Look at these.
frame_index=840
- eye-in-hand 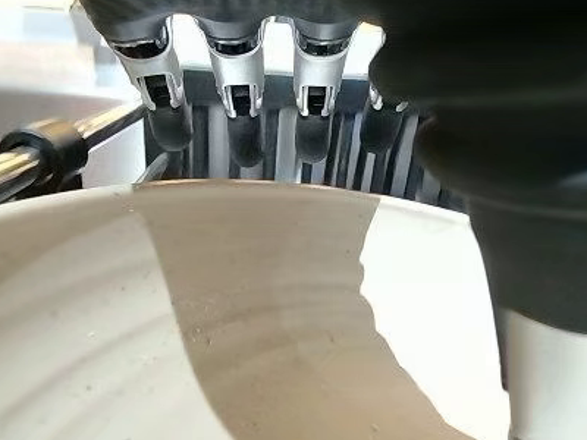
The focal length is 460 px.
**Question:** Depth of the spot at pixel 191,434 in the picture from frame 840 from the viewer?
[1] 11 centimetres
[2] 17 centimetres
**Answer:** [1]

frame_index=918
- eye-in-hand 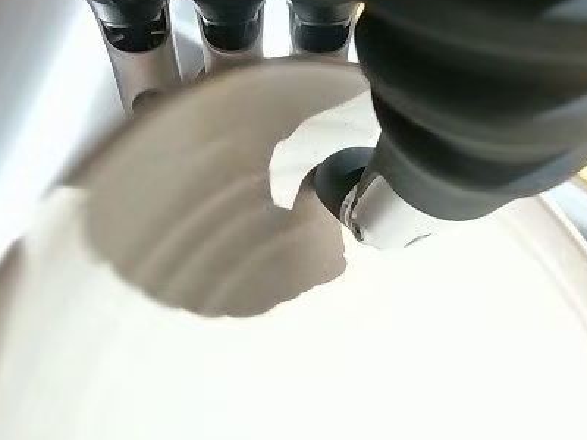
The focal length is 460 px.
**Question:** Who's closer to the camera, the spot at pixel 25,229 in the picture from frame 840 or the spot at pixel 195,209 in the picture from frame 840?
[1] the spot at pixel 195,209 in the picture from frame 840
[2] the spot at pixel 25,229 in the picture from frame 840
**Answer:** [2]

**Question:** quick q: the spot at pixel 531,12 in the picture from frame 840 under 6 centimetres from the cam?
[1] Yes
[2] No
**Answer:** [1]

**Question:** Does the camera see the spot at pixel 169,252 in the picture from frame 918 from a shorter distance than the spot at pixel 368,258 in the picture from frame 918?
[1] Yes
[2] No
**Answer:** [1]

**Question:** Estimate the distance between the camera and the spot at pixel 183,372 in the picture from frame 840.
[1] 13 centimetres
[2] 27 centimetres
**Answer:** [1]

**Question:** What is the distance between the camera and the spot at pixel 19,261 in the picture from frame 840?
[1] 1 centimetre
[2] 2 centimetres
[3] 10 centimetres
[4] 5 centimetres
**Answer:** [3]

